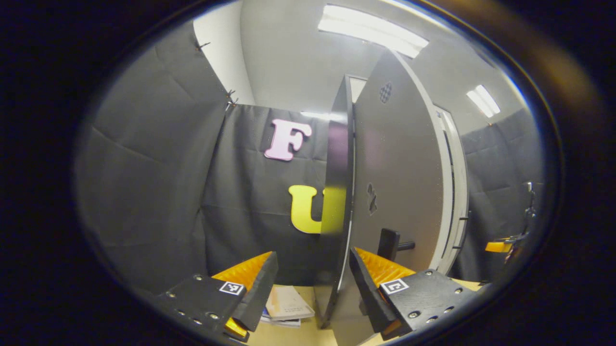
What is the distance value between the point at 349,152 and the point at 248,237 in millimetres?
713

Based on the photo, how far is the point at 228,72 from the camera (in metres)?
1.207

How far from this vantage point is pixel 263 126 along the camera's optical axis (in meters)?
0.993

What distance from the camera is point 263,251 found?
0.727 m

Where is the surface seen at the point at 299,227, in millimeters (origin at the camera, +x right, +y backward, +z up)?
(-49, -829, -343)

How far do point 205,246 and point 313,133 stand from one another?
1.078 meters

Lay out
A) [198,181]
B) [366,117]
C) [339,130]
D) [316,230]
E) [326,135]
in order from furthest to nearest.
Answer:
1. [326,135]
2. [316,230]
3. [198,181]
4. [339,130]
5. [366,117]

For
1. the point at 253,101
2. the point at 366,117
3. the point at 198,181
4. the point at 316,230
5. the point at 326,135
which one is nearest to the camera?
the point at 366,117

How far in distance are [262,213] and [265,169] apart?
0.295m

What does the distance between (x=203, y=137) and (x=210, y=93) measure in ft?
1.051

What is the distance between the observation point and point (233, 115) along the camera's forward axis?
937mm

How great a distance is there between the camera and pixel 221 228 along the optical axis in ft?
2.225

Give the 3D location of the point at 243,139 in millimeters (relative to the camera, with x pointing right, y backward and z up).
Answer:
(-418, -905, 253)

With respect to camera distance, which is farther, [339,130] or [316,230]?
[316,230]

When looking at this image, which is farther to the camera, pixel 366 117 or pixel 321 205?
pixel 321 205

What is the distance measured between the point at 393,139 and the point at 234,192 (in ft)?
2.643

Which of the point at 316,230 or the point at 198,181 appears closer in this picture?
the point at 198,181

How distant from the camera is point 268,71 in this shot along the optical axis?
175.4cm

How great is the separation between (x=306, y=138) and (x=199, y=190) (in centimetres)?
77.8

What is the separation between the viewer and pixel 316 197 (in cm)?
91.9

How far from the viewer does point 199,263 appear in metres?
0.499

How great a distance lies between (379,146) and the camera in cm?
26.4

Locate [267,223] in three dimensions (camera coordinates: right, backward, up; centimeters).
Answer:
(-22.6, -78.9, -31.1)
